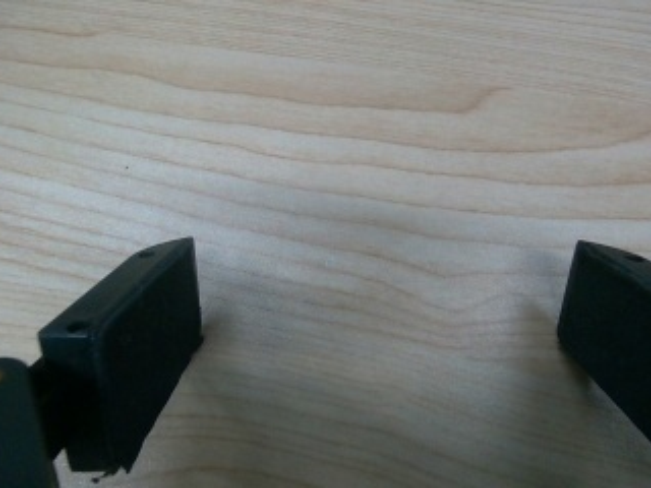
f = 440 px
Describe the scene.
A pale surface with a wavy wood grain fills the view. Two black gripper fingers reach in from the left and right edges. Nothing is held between them, and the surface is bare apart from a few tiny dark specks.
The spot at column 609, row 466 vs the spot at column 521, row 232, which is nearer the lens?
The spot at column 609, row 466.
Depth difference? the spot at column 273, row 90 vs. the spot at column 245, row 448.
About 4.6 cm.
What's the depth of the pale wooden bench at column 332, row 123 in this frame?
About 12.9 cm.
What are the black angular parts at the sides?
Gripper fingers
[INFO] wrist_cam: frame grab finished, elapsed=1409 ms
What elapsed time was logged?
The logged elapsed time was 1409 ms.
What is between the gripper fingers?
Only bare wood-grain surface
